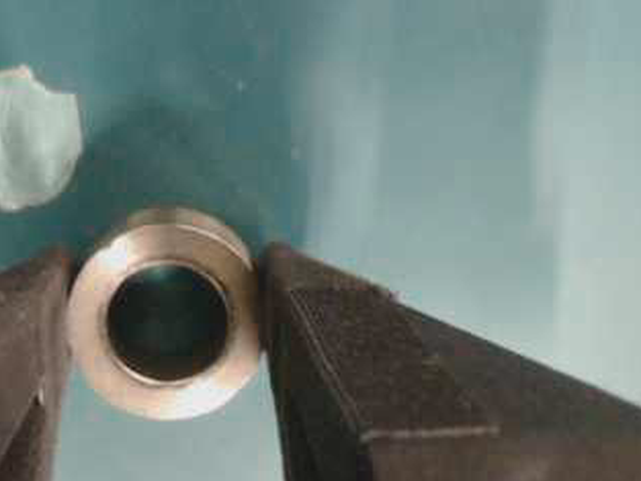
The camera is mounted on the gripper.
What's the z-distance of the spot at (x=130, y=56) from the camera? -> 168 mm
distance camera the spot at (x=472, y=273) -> 181 mm
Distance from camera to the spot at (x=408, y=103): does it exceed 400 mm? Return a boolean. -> false
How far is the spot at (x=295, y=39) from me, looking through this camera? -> 170 mm
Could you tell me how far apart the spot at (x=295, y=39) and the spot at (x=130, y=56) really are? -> 22 mm
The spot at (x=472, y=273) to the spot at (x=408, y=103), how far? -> 25 mm
